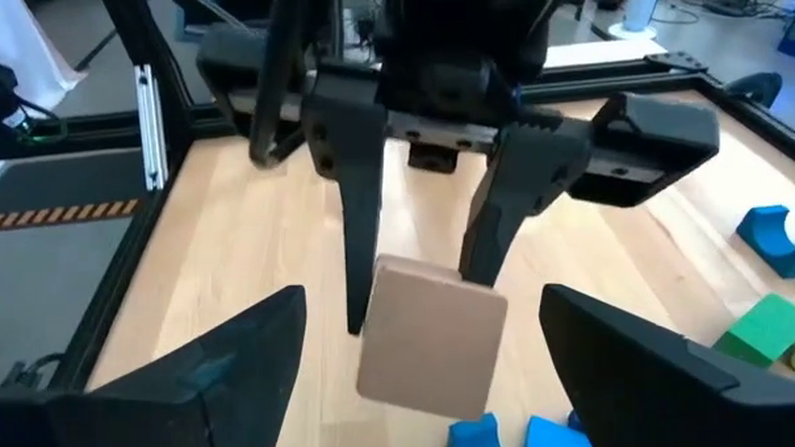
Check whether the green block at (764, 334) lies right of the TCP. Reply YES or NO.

YES

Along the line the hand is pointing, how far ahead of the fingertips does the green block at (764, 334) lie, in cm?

15.4 cm along the approach axis.

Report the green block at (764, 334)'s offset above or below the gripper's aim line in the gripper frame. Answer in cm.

For the arm to point straight at the green block at (764, 334), its up/down shift in the gripper's frame is 11.2 cm down.

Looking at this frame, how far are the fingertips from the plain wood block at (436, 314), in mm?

The plain wood block at (436, 314) is 13 mm away.

